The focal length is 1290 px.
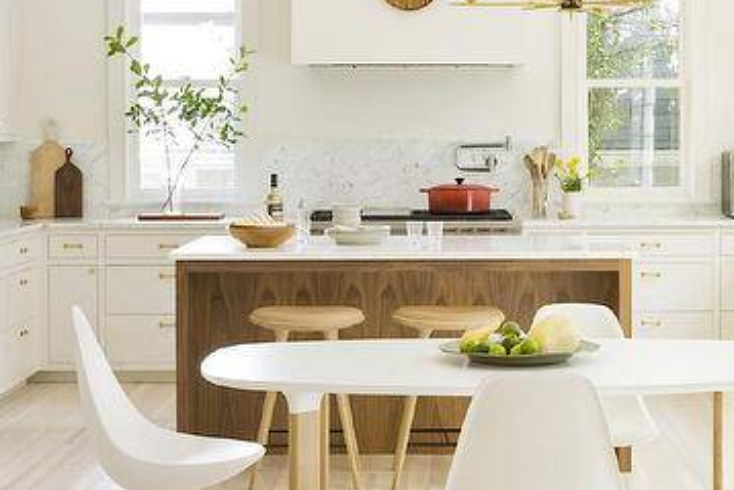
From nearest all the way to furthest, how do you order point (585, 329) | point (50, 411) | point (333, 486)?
1. point (585, 329)
2. point (333, 486)
3. point (50, 411)

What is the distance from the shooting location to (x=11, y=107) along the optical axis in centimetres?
763

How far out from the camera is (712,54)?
7586 millimetres

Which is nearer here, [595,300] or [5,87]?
[595,300]

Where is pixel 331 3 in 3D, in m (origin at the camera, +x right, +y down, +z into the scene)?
(-0.20, -1.35, 7.18)

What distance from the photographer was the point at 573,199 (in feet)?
24.1

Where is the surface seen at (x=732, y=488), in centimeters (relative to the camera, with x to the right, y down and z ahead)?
(114, 76, 398)

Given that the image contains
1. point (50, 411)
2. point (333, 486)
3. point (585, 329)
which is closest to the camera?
point (585, 329)

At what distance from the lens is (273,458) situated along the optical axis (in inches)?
219

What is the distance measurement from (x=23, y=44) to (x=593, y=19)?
3.43 meters

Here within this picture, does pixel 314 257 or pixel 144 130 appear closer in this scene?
pixel 314 257

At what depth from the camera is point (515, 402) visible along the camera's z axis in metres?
3.06

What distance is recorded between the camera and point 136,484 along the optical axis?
3646 millimetres

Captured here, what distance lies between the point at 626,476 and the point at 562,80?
313cm

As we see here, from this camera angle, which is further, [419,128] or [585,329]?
[419,128]

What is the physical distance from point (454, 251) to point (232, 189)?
111 inches

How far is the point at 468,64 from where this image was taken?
7238 mm

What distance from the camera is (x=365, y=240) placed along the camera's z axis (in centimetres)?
541

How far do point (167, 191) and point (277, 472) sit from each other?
9.46 ft

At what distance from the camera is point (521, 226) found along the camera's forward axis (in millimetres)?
7137

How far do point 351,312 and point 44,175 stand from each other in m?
3.31

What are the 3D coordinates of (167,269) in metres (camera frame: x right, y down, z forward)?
(-1.10, 0.13, 7.24)

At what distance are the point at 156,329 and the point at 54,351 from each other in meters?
0.60
